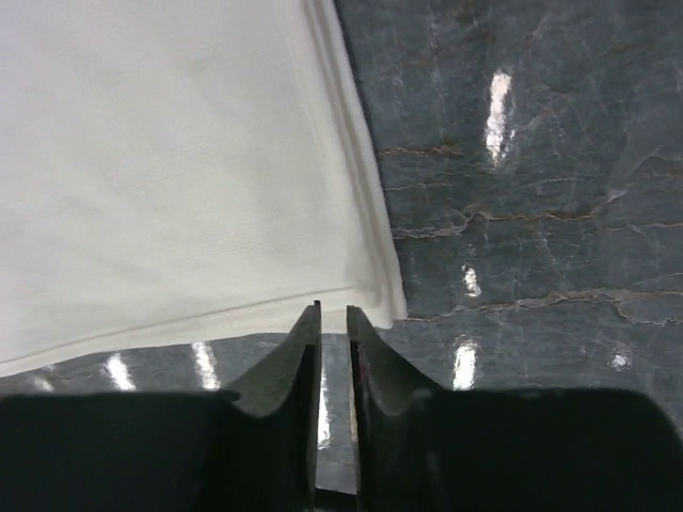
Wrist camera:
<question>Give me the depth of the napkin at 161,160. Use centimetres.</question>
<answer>The napkin at 161,160 sits about 16.8 centimetres away.</answer>
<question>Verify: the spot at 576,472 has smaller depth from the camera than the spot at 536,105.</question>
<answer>yes</answer>
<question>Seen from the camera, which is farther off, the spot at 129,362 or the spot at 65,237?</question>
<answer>Farther: the spot at 129,362</answer>
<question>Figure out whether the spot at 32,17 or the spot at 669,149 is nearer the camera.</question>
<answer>The spot at 669,149 is the nearer one.</answer>
